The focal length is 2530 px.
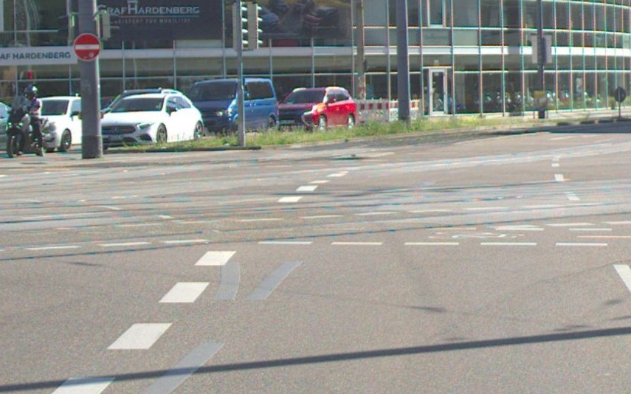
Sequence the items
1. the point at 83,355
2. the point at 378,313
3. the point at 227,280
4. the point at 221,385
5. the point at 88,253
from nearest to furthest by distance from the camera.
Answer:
the point at 221,385 → the point at 83,355 → the point at 378,313 → the point at 227,280 → the point at 88,253

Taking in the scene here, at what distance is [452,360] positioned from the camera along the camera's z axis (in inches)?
574

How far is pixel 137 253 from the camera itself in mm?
22613

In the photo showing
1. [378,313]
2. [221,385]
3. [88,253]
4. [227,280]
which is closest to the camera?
[221,385]

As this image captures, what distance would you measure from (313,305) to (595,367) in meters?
3.99

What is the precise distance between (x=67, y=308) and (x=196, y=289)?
1.35 meters

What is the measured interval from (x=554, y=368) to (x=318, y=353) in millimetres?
1581

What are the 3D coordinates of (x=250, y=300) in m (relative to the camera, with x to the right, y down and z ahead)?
(-0.47, 0.74, 18.37)

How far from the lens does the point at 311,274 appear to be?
20.3 metres

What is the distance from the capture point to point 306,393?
43.0 ft

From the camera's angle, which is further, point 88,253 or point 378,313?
point 88,253

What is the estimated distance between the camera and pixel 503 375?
13875mm

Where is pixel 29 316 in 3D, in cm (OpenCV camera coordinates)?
(-194, 81, 1734)

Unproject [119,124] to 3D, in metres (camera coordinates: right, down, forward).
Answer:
(-4.26, -1.57, 55.35)

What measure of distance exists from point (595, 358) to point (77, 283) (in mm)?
6121

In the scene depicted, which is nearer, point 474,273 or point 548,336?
point 548,336

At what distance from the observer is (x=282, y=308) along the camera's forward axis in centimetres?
1782

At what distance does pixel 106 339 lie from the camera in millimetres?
15908

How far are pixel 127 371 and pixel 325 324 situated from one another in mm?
2797

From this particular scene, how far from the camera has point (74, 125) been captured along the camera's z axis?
6569 centimetres

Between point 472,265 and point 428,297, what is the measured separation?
2.51 meters

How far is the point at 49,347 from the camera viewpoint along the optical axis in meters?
15.4

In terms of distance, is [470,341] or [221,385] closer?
[221,385]
